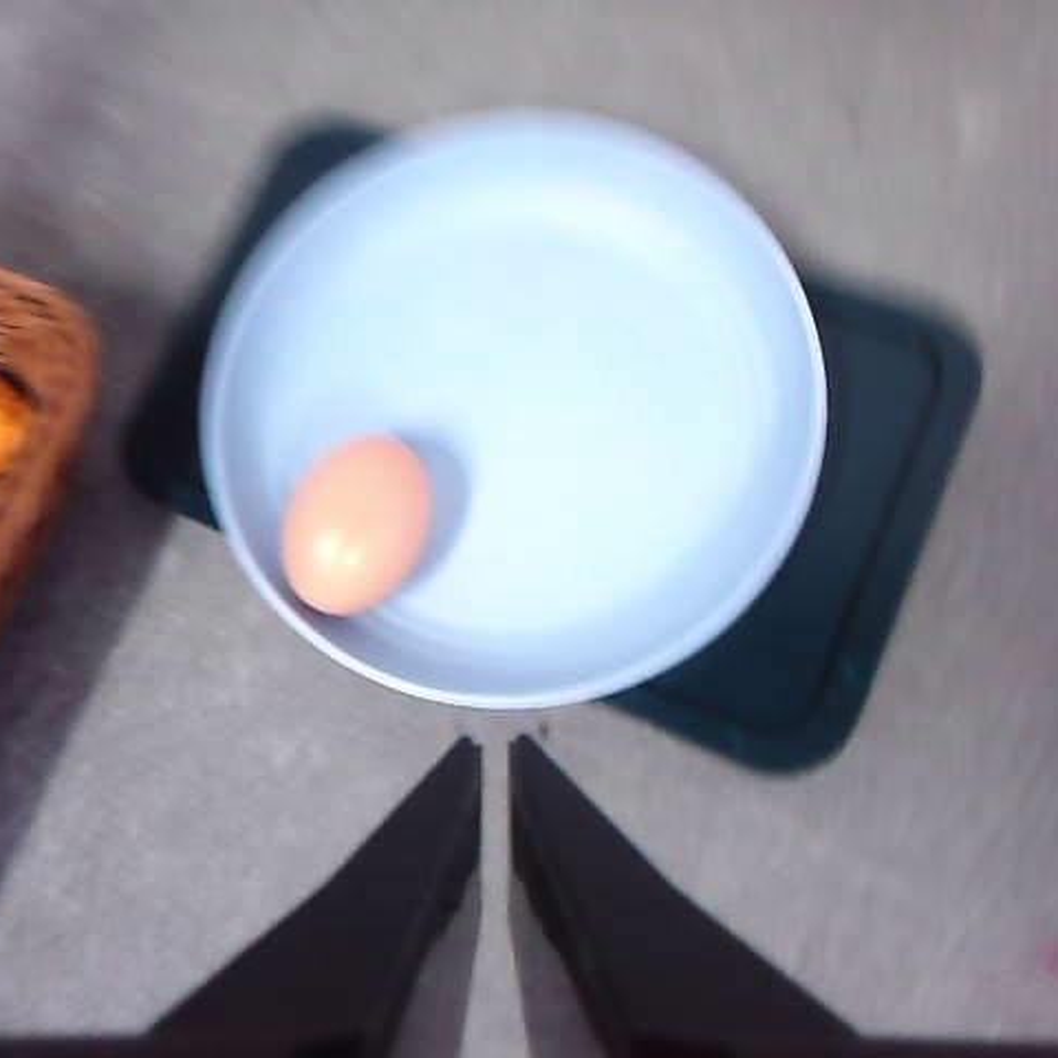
How wide should I open the fingers to get around the egg, in millimetres?
47

